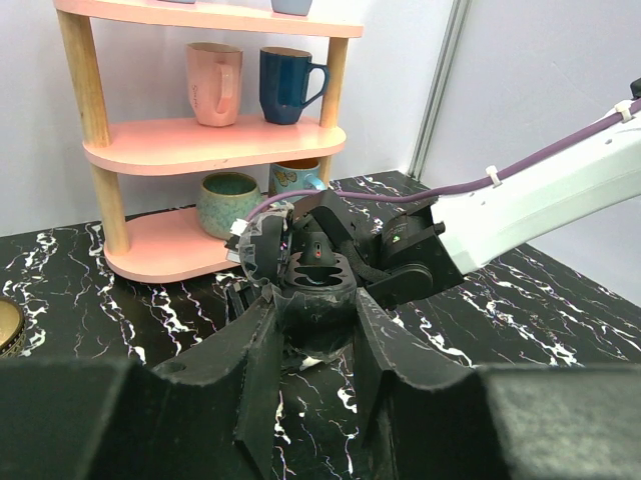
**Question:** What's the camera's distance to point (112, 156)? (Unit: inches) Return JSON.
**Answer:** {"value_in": 18.6}

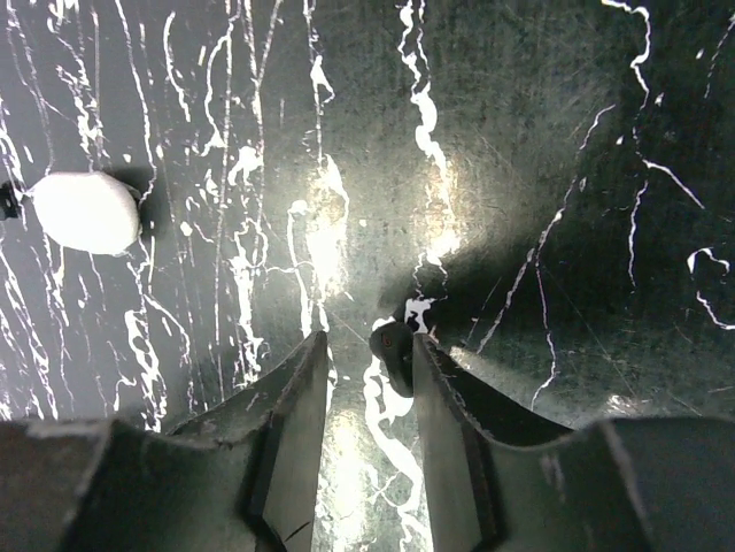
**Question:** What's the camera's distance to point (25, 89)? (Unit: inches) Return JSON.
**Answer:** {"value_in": 9.7}

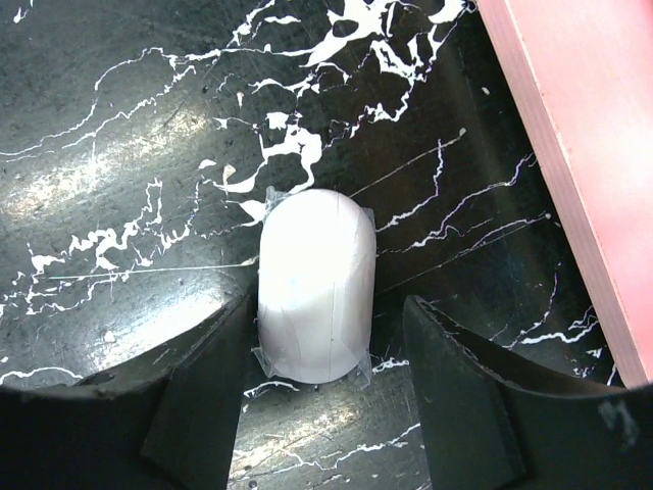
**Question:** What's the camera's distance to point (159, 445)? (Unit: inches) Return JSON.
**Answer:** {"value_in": 2.7}

